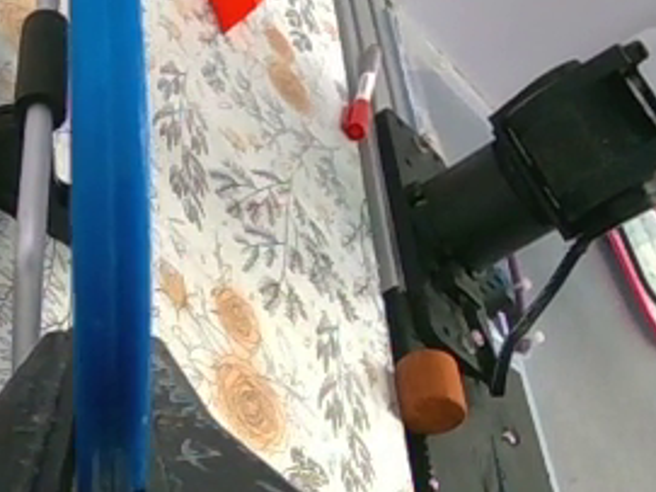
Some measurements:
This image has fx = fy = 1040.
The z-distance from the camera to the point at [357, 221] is 59 centimeters.
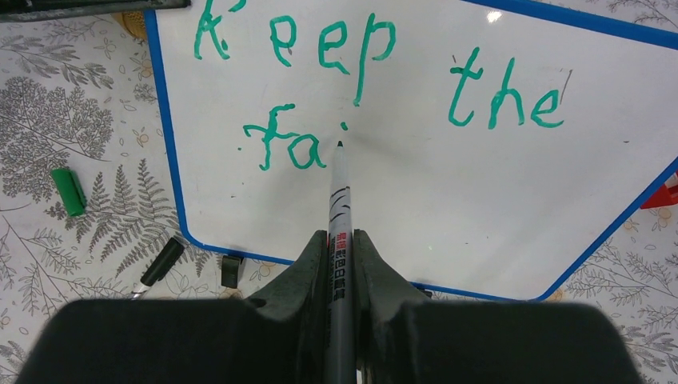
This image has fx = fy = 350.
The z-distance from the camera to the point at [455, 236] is 25 centimeters.
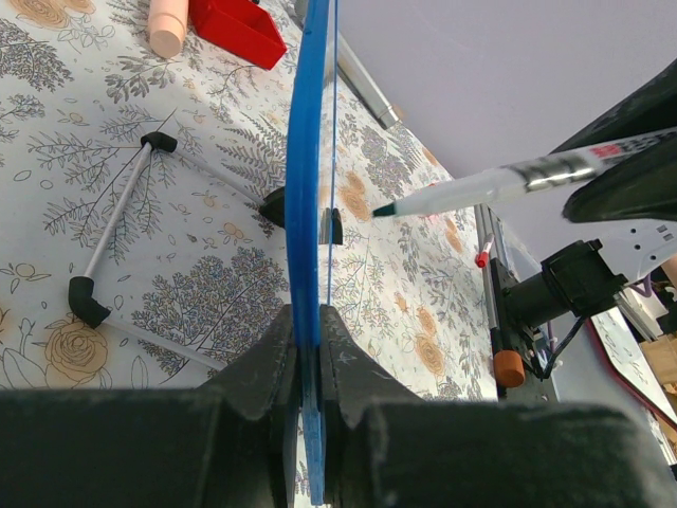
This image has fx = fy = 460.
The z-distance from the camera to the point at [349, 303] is 38 centimeters.
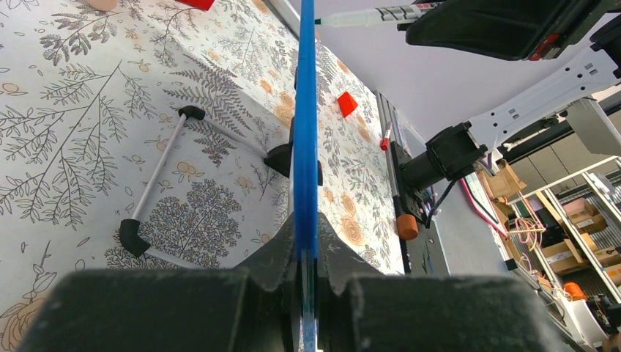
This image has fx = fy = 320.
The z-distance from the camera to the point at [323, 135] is 48 centimeters.
